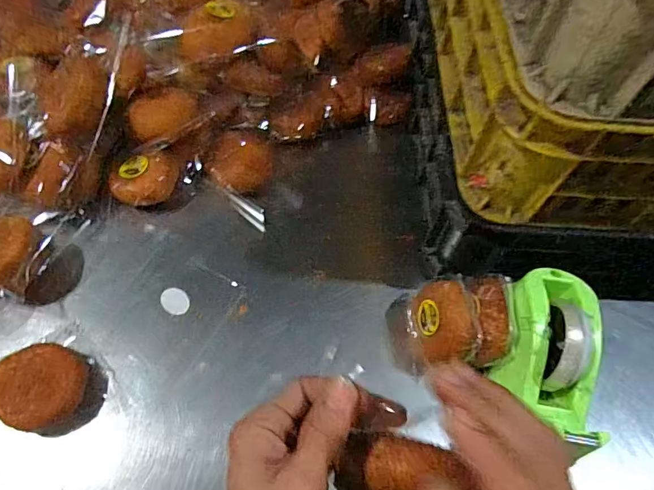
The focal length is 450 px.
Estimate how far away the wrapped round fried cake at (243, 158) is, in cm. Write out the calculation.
Edges: (205, 162), (274, 162)
Real size ~ 9.8 cm
Size in the image = 274 - 205 = 69 px
Distance = focal length * real size / size in the image = 450 * 9.8 / 69 = 63.9 cm
